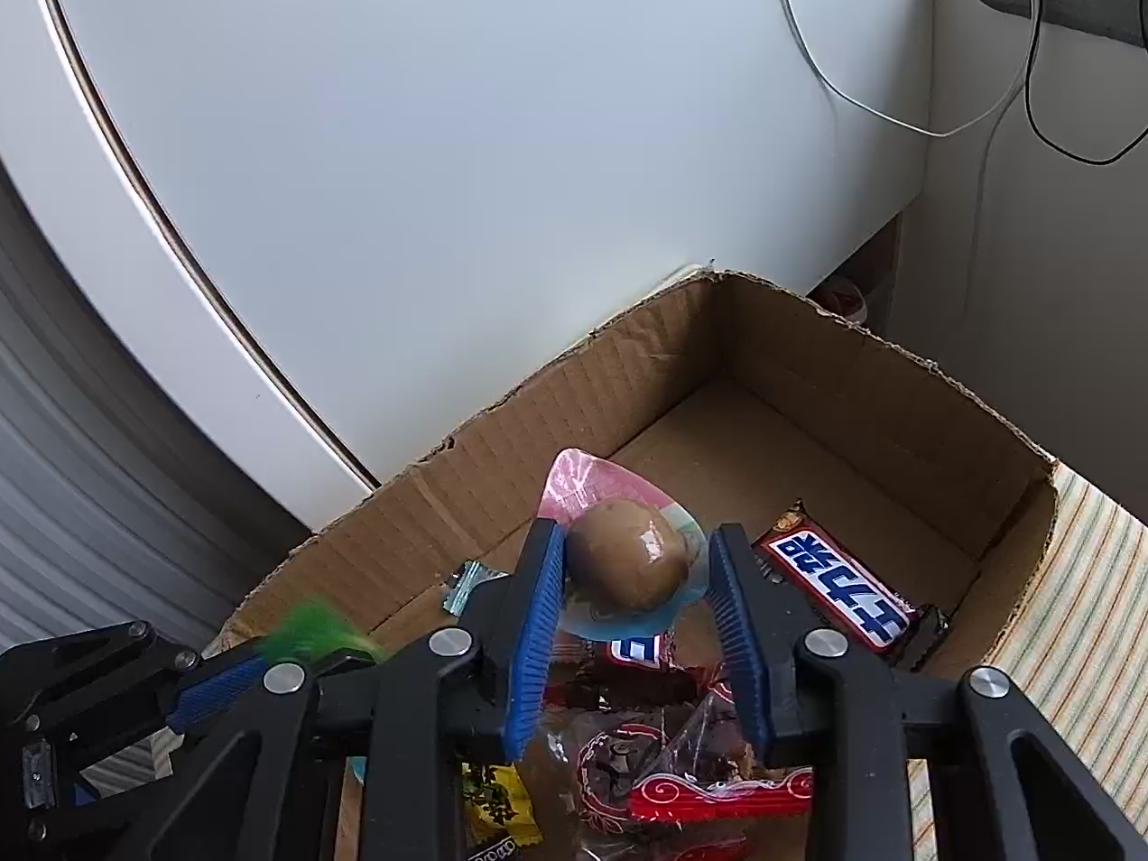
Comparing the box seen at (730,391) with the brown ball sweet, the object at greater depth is the box.
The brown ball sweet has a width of 3 centimeters.
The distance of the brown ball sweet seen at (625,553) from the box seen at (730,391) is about 16 centimeters.
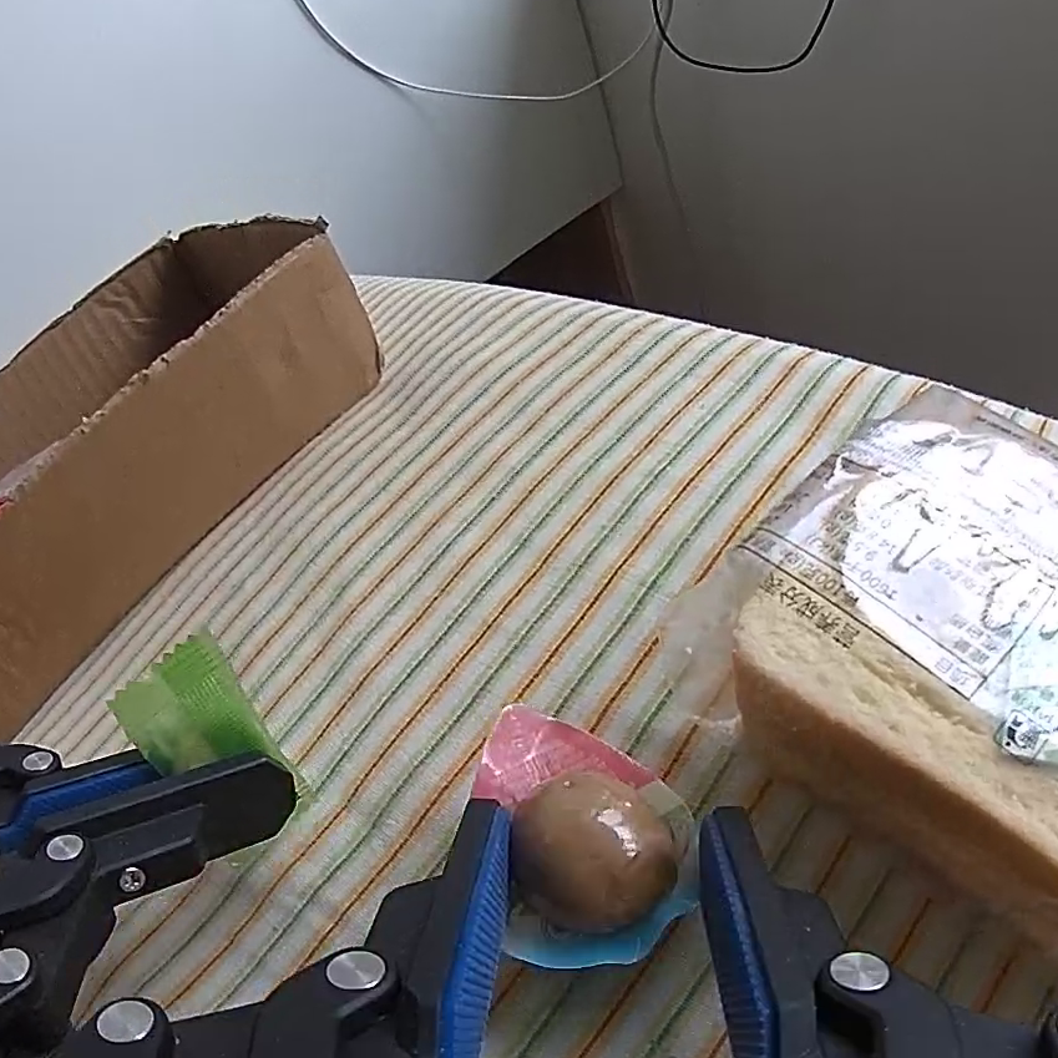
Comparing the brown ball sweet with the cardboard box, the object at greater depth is the cardboard box.
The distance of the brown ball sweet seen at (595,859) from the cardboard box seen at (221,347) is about 19 centimeters.
